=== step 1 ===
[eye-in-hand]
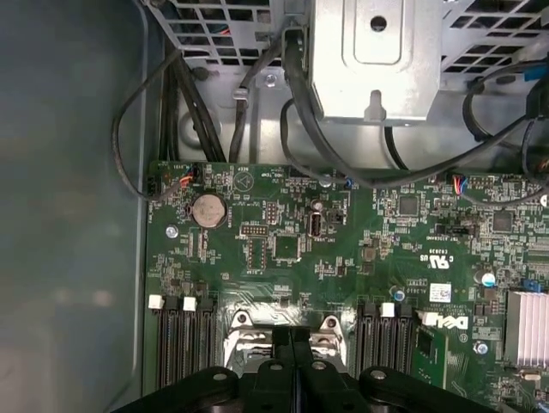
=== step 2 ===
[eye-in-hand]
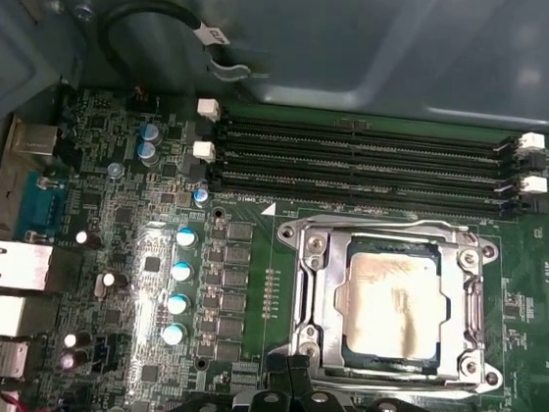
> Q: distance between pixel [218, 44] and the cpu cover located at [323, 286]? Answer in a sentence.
A straight line from pixel [218, 44] to the cpu cover located at [323, 286] would be 10.9 centimeters long.
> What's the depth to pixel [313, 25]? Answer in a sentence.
From the lens, pixel [313, 25] is about 14.5 centimeters away.
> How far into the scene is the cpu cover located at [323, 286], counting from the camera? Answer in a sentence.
Seen from the camera, the cpu cover located at [323, 286] lies at a depth of 16.7 centimeters.
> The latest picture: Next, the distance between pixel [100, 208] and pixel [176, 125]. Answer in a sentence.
The actual distance between pixel [100, 208] and pixel [176, 125] is close to 5.3 centimeters.
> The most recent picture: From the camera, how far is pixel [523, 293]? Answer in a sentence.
The photo places pixel [523, 293] at a depth of 17.9 centimeters.
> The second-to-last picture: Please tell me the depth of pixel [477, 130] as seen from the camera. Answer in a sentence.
Pixel [477, 130] sits 19.4 centimeters from the camera.
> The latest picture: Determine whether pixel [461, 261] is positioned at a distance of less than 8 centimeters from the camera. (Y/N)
N
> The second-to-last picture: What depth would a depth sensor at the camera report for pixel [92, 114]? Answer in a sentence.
Measured from the camera, pixel [92, 114] is 15.3 centimeters away.
